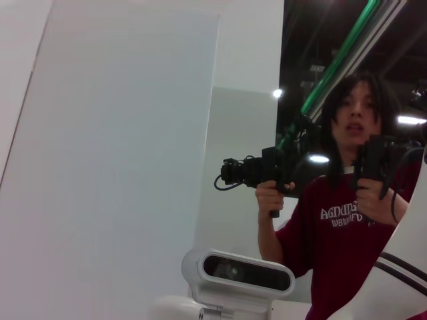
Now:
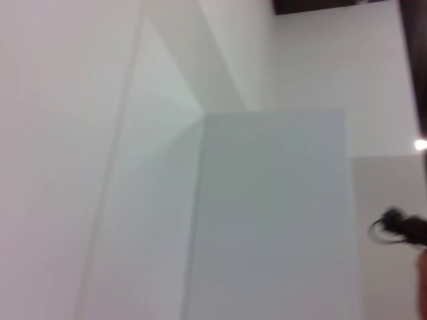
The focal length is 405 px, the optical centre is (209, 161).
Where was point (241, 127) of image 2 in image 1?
[93, 14]
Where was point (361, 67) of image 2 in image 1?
out of view
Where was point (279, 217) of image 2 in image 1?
[124, 126]
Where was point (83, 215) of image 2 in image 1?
out of view
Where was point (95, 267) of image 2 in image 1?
out of view
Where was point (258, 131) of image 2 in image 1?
[113, 23]
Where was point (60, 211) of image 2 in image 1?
out of view
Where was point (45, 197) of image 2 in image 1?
out of view
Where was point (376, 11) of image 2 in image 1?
out of view
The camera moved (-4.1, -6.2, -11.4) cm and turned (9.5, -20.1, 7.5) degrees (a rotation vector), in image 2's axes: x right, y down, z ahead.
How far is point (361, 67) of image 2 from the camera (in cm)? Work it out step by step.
In image 1: out of view, so can't triangulate
Depth ≈ 212.5 cm
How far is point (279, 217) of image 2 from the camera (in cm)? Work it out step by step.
In image 1: (124, 126)
Lens distortion: small
With the camera's turn undone = (124, 126) rotated by (-9.5, 20.1, -7.5) degrees = (268, 196)
Parallax in y = 196 - 217 = -21 px
Pixels from centre = 196 - 161 = 35 px
Depth = (focal length * move down - pixels from centre * move ahead) / parallax = (405 * (-6.2) - 35 * (-11.4)) / (-21) = (-2511 - (-399)) / (-21) = -2112 / (-21) = 100.6 cm
